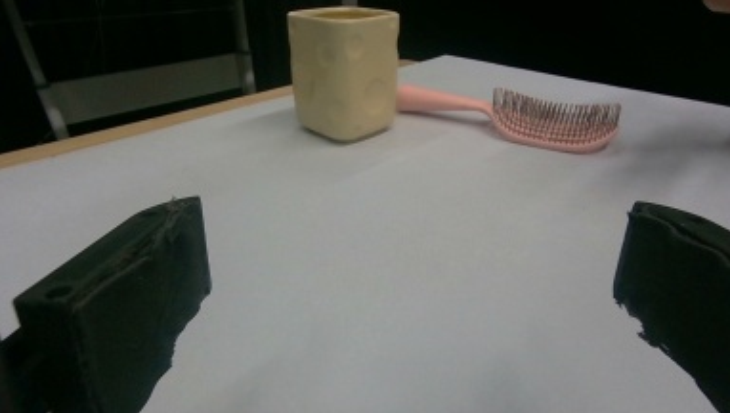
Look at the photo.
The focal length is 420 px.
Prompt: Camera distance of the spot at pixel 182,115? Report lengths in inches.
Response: Its depth is about 20.6 inches.

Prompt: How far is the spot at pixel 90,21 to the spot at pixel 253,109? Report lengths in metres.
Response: Estimated: 1.442 metres.

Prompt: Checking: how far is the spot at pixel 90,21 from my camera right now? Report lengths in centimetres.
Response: It's about 149.5 centimetres away.

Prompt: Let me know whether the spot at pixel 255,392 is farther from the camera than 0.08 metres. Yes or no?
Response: yes

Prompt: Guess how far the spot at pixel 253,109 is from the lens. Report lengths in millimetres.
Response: I'd say 482 millimetres.

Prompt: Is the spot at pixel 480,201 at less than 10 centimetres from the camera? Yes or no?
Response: no

